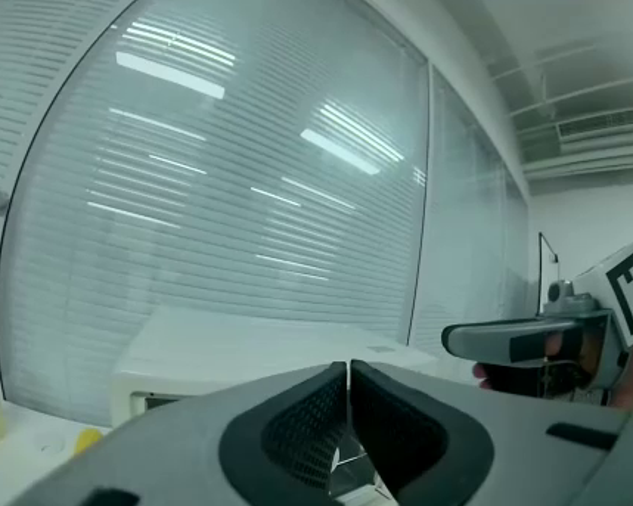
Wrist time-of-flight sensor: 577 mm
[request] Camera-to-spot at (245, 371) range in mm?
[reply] roughly 191 mm
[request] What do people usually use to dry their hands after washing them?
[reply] a towel
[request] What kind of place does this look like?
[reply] an indoor room, like a lab or office
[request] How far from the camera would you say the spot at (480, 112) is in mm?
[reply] roughly 1175 mm
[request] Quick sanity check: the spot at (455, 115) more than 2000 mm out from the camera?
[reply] no
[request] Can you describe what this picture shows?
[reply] A gripper with dark fingers points toward a white box-shaped object in front of large glass panels with closed blinds, with another device and part of a hand at the right.
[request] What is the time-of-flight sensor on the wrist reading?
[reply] 577 mm
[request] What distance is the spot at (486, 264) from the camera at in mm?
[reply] roughly 1103 mm
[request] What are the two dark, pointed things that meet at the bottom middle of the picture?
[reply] gripper fingers
